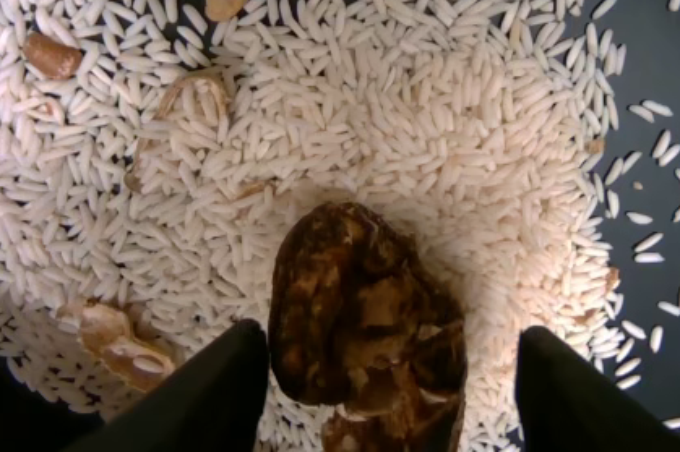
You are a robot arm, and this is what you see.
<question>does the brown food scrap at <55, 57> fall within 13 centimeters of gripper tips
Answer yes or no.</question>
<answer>Yes</answer>
